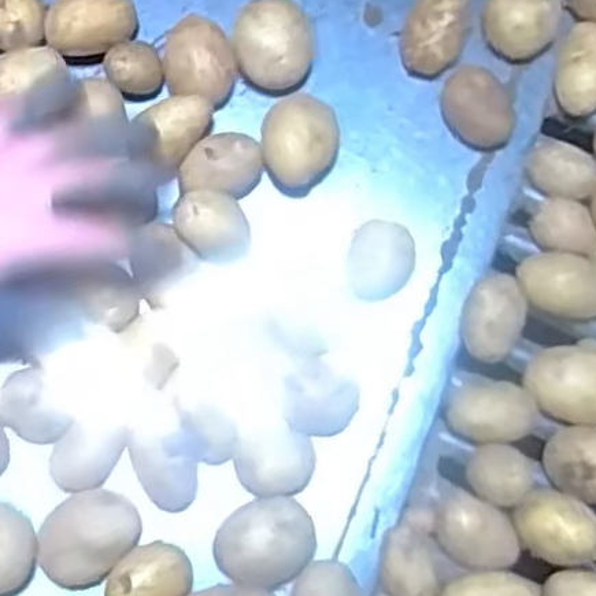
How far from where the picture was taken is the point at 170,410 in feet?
1.508

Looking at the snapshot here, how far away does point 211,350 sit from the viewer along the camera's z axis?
0.470m

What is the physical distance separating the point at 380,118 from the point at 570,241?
0.132 m

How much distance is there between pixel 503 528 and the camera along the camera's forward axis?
18.75 inches

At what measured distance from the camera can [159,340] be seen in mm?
466

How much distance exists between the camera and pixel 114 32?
488 mm

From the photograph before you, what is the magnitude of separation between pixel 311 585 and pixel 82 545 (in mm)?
118

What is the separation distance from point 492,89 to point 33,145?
0.260 m

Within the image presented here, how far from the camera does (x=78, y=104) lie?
44.1 cm

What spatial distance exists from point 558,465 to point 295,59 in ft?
0.874

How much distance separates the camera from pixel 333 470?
1.608 ft

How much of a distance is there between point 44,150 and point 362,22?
0.231 m

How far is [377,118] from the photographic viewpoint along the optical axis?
0.532 m

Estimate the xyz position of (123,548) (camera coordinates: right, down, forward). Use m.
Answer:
(-0.089, 0.128, 0.448)

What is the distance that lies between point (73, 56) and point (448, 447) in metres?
0.315

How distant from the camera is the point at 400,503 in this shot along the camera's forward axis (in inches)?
19.42

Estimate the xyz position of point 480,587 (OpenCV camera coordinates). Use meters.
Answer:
(0.091, 0.146, 0.464)

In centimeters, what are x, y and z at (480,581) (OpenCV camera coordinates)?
(9.2, 14.3, 46.5)

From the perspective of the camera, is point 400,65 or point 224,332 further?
point 400,65

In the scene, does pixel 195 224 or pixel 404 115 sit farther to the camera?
pixel 404 115
